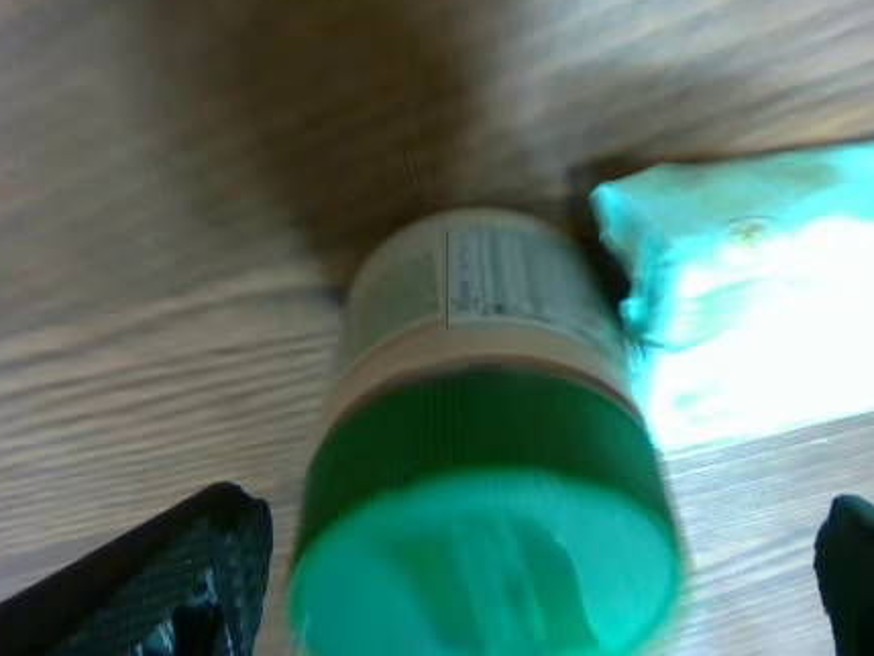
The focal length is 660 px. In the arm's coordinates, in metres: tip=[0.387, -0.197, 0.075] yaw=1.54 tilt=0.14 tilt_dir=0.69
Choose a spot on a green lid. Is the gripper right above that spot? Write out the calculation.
Green lid: at (489, 540)
Spot straight below the gripper: (530, 525)
Gap right in the picture ≈ -0.006 m
Gap up in the picture ≈ -0.002 m
Picture right, in the arm's axes = (cos(yaw), sin(yaw)) = (cos(1.54), sin(1.54)) = (0.031, 1.000)
Picture up, in the arm's axes = (-sin(yaw), cos(yaw)) = (-1.000, 0.031)
Move = gap right × picture right + gap up × picture up = -0.006 × (0.031, 1.000) + (-0.002) × (-1.000, 0.031) = (0.002, -0.006) m
Target = tip + move = (0.387, -0.197) + (0.002, -0.006) = (0.389, -0.203) m
Distance to move = √(0.002² + (-0.006)²) = 0.006 m
Lined up (within 0.02 m)? 0.006 < 0.02, so yes
